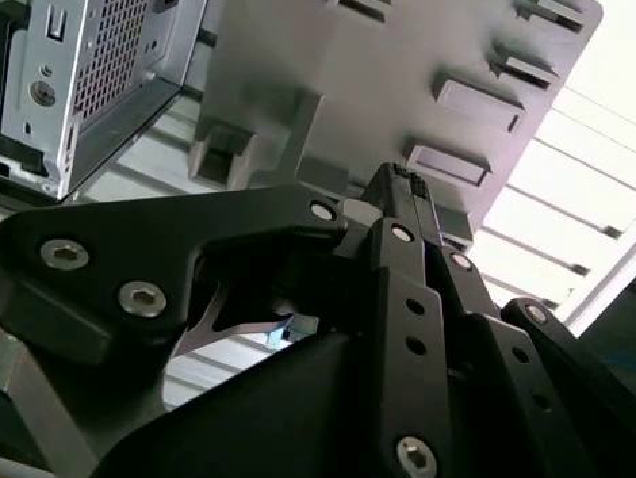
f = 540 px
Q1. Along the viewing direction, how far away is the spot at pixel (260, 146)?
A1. About 0.379m from the camera.

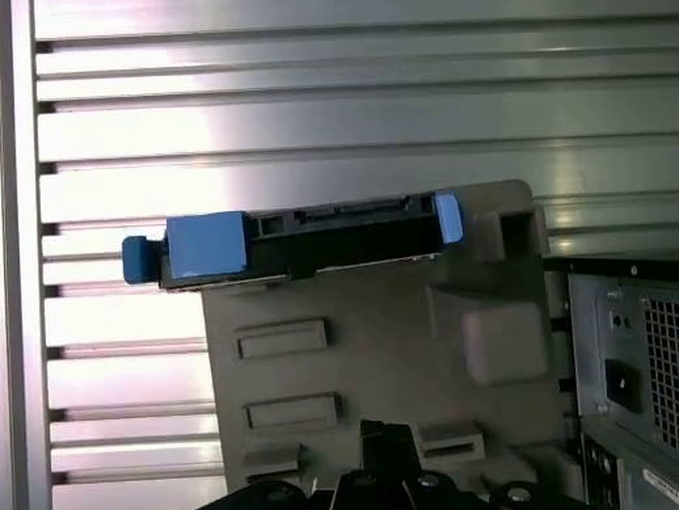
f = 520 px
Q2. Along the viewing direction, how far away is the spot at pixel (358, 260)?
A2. About 0.181m from the camera.

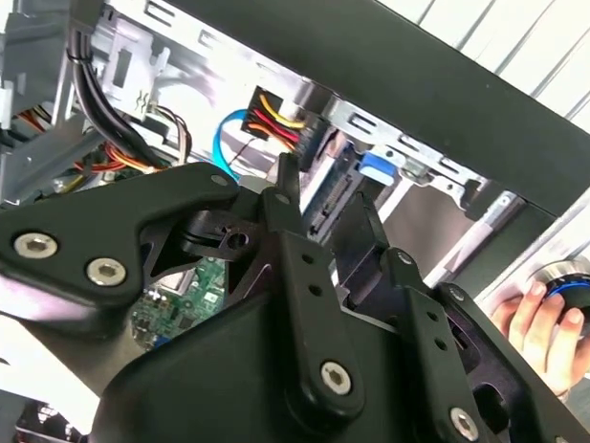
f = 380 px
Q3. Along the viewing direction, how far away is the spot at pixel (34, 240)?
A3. About 0.066m from the camera.

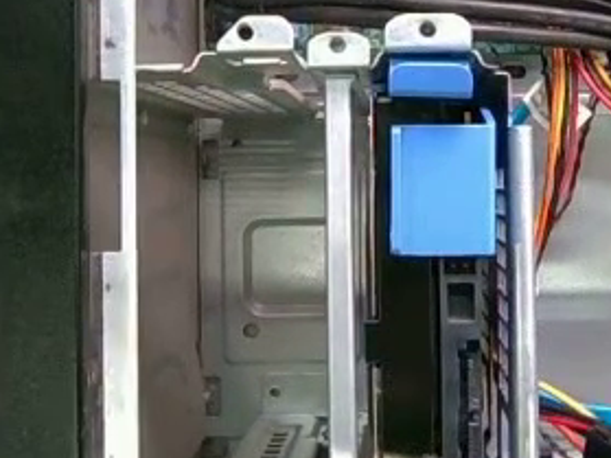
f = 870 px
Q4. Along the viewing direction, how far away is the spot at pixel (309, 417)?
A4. About 0.330m from the camera.

